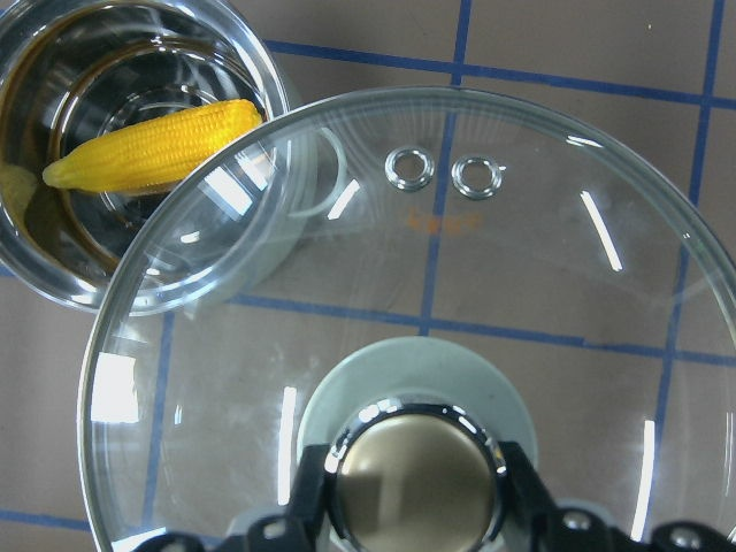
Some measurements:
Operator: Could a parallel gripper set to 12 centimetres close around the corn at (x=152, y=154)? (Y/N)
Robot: Y
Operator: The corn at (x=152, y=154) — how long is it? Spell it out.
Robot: eighteen centimetres
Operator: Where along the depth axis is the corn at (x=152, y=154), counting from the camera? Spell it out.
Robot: forty-two centimetres
